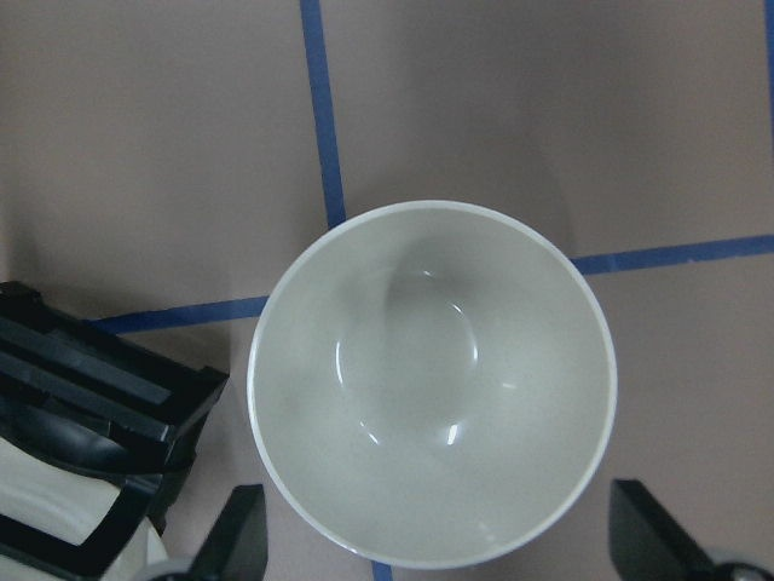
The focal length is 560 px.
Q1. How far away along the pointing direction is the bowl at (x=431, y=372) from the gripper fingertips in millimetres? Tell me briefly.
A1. About 137 mm.

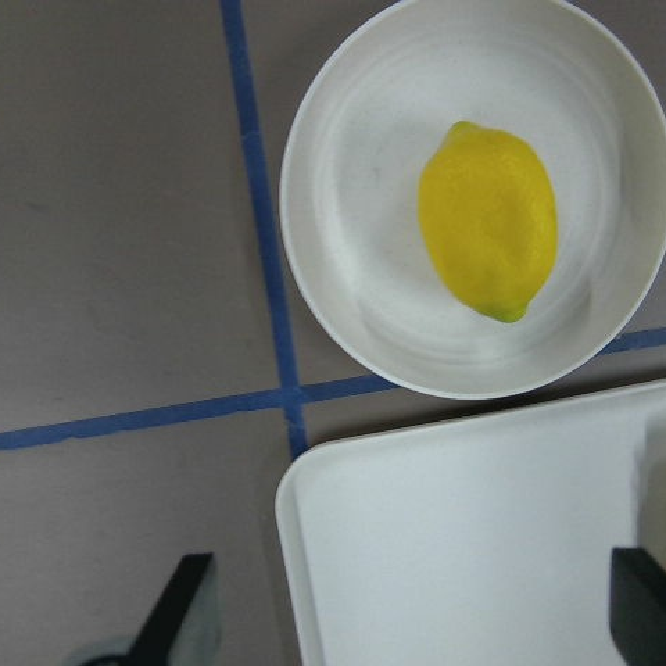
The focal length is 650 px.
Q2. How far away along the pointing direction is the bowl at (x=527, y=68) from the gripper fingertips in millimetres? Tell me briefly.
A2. About 186 mm.

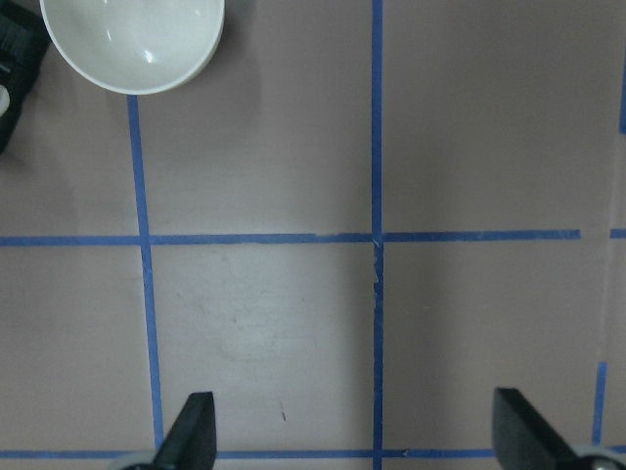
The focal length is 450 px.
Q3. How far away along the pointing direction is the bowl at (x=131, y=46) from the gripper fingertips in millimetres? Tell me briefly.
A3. About 297 mm.

